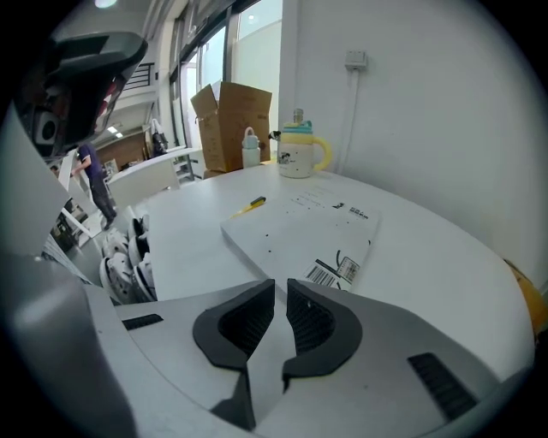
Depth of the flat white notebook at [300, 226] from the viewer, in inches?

about 7.6 in

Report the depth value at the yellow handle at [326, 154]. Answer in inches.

about 14.3 in

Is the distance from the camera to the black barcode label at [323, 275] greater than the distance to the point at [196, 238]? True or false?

false

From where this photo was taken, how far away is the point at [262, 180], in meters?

about 0.402 m

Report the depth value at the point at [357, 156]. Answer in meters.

about 0.466 m

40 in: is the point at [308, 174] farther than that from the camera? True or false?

false

